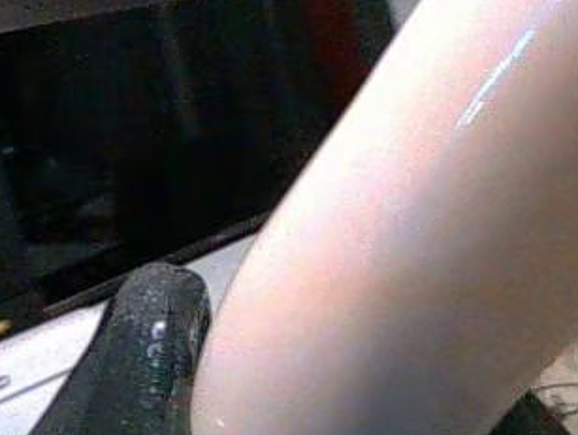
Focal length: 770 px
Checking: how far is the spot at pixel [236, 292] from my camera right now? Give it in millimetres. About 67 millimeters.
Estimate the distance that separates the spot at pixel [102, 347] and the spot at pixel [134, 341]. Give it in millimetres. About 3 millimeters.
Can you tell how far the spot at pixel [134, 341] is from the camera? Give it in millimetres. About 69 millimeters.
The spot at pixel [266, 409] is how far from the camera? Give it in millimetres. About 61 millimeters.
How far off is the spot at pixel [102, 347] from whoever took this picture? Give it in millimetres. About 70 millimeters.
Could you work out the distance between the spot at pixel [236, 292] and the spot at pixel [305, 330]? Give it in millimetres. About 10 millimeters.
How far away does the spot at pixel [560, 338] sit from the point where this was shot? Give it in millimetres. About 62 millimeters.
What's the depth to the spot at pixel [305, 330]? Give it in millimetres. About 60 millimeters.
